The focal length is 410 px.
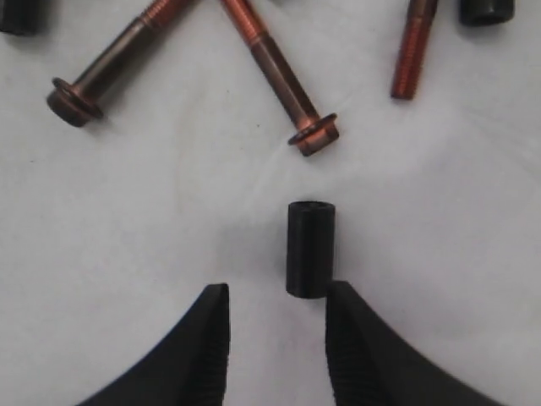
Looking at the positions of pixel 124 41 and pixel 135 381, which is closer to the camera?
pixel 135 381

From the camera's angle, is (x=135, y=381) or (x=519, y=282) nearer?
(x=135, y=381)

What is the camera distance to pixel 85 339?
17.0 centimetres

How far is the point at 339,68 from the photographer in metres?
0.16

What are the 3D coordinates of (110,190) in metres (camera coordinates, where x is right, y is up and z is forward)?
(-0.064, -0.002, 0.164)

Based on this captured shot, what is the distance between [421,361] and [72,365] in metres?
0.15

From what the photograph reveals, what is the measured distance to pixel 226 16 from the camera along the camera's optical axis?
15.7 cm

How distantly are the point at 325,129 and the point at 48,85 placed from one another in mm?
106

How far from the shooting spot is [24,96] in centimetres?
15.9

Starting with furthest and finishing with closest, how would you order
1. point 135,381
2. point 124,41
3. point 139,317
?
point 139,317 → point 124,41 → point 135,381

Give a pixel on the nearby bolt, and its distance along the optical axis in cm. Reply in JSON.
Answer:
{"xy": [283, 76], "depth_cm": 15.0}

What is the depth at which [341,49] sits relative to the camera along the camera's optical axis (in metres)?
0.16

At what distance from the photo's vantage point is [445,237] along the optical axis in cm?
16.7

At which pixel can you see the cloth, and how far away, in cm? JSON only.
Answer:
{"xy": [128, 212], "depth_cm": 16.5}

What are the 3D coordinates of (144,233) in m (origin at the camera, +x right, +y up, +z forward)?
(-0.052, -0.019, 0.166)

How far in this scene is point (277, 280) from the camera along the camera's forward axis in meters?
0.17

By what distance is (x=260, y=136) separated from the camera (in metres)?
0.16

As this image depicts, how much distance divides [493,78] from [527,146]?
1.18 inches

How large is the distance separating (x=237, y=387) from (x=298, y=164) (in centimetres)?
9.6
